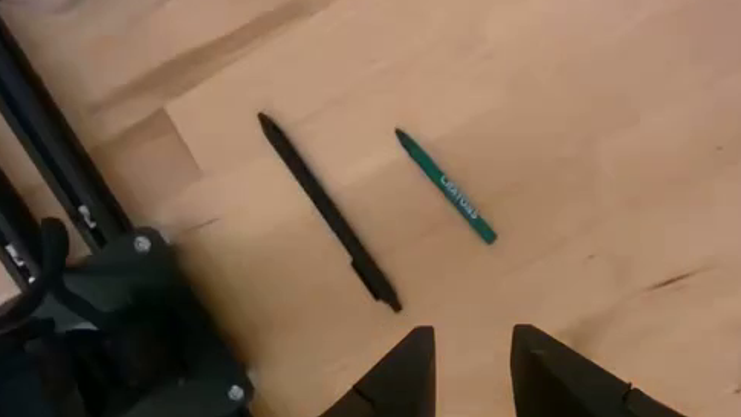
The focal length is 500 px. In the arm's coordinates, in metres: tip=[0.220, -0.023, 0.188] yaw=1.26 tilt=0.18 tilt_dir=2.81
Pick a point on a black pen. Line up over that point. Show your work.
Black pen: pixel (364, 263)
Where the gripper would land: (441, 241)
Offset right in the image ~ -0.048 m
Offset up in the image ~ -0.014 m
Image right, in the arm's axes = (cos(yaw), sin(yaw)) = (cos(1.26), sin(1.26)) = (0.306, 0.952)
Image up, in the arm's axes = (-sin(yaw), cos(yaw)) = (-0.952, 0.306)
Move = offset right * image right + offset up * image up = -0.048 * (0.306, 0.952) + (-0.014) * (-0.952, 0.306) = (-0.001, -0.050) m
Target = tip + move = (0.220, -0.023) + (-0.001, -0.050) = (0.219, -0.073) m
Distance to move = sqrt((-0.001)**2 + (-0.050)**2) = 0.050 m
Lined up before the move (within 0.02 m)? 0.050 >= 0.02, so no
